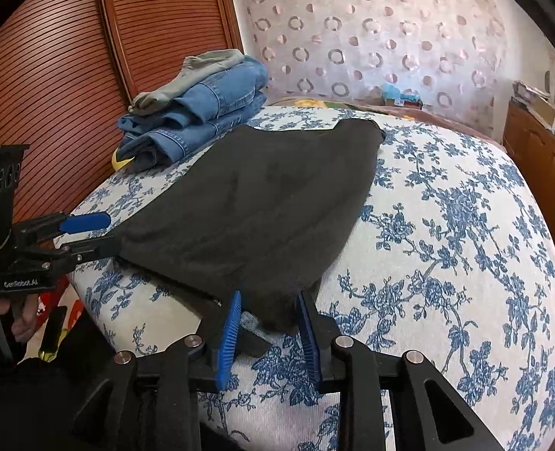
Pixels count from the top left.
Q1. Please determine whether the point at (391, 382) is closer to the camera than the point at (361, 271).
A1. Yes.

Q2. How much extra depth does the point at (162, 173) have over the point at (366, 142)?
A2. 78 mm.

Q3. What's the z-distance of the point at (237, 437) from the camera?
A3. 90 mm.

